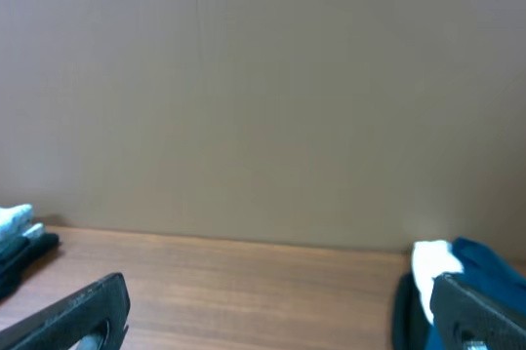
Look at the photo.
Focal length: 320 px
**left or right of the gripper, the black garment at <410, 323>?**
right

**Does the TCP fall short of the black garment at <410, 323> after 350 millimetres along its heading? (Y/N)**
N

